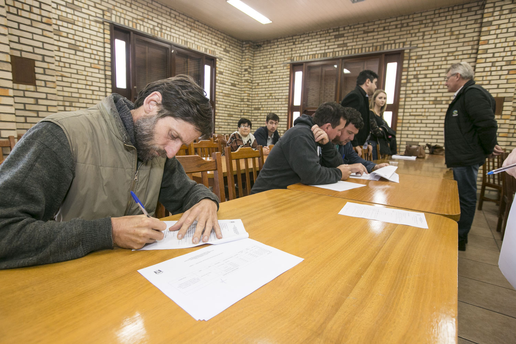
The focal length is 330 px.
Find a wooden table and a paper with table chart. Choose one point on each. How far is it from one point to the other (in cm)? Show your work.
Wooden table: at (401, 194), depth ≈ 155.2 cm
Paper with table chart: at (218, 274), depth ≈ 71.2 cm
Difference across the image ≈ 76.0 cm
Depth difference = 155.2 − 71.2 = 84.0 cm
Total distance = √(difference across the image² + depth difference²) = √(76.0² + 84.0²) = 113.3 cm
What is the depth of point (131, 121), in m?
1.033
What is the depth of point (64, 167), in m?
0.860
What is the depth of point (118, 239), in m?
0.804
